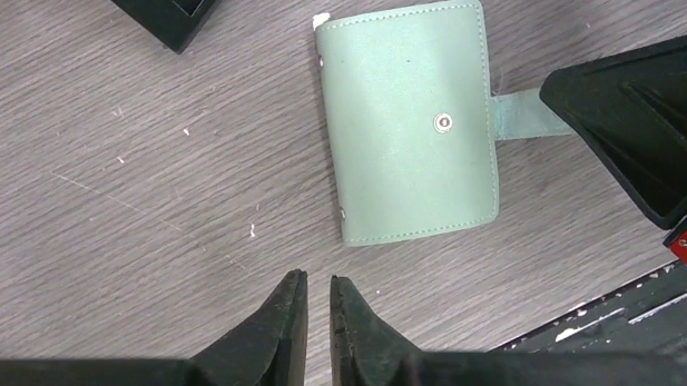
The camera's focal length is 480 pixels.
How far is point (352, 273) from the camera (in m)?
0.25
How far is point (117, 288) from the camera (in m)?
0.24
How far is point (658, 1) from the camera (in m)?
0.24
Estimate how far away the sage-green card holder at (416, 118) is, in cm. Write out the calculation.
Actual span: about 10.4 cm
Edges: (431, 5), (463, 228)
Span in pixels = sqrt((463 - 431)^2 + (228 - 5)^2) = 225 px
Distance from the camera = focal length * actual span / span in pixels = 480 * 10.4 / 225 = 22.2 cm
